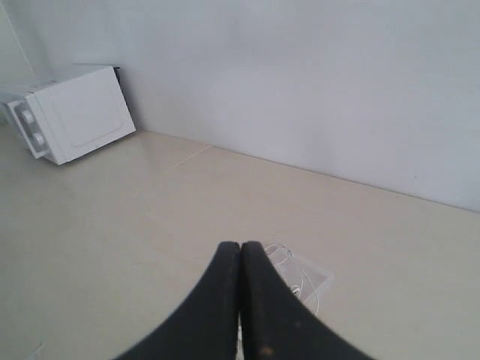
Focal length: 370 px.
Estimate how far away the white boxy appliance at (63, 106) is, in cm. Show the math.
Real size ≈ 26.1 cm
Edge pixels: (55, 79), (79, 156)
Apparent size = √((79 - 55)² + (156 - 79)²) = 81 px
Distance = focal length × real size / apparent size = 370 × 26.1 / 81 = 119.2 cm
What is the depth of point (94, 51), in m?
1.414
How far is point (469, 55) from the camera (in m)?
0.559
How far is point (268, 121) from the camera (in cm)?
93.3
